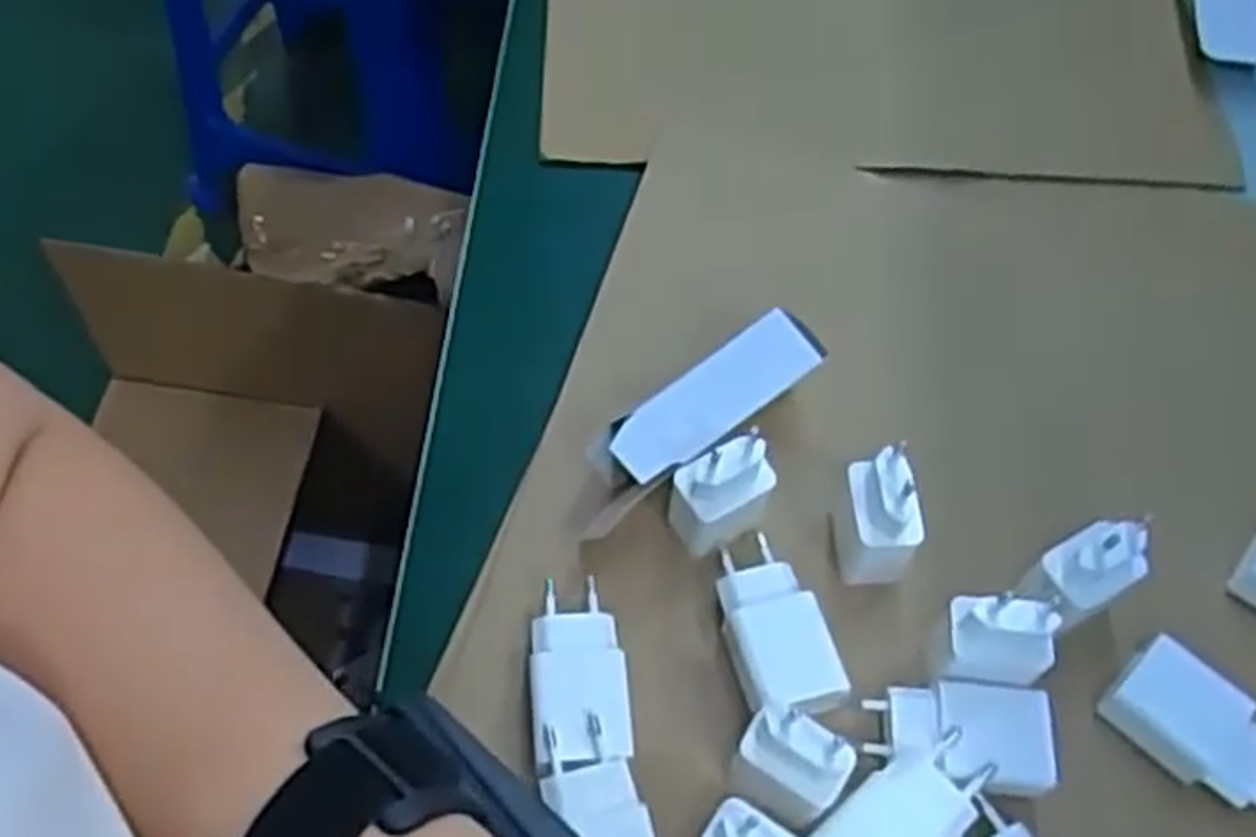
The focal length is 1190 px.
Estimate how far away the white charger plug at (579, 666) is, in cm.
49.2
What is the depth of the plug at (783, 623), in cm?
50.6
